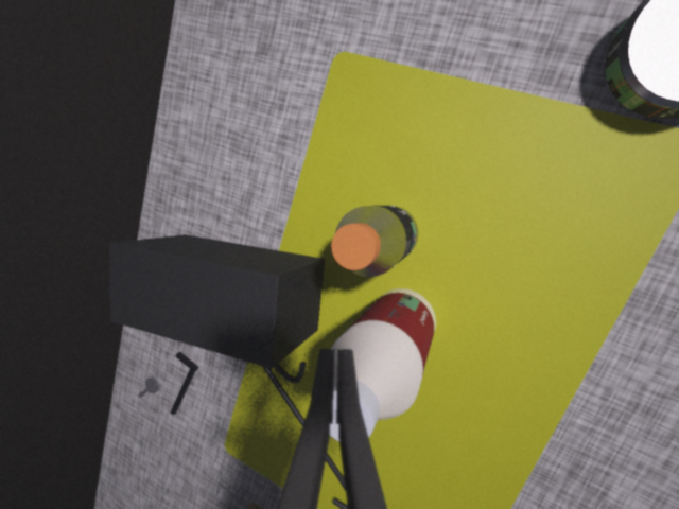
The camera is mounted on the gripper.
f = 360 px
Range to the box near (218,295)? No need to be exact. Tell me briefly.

Maybe 12 inches.

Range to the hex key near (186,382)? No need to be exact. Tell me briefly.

Maybe 17 inches.

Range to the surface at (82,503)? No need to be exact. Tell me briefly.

Maybe 30 inches.

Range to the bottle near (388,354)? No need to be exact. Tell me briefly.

Maybe 9 inches.

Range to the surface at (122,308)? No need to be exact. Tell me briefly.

Maybe 13 inches.

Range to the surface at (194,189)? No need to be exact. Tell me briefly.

Maybe 16 inches.

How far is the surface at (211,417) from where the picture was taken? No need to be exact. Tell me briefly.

Somewhere near 18 inches.

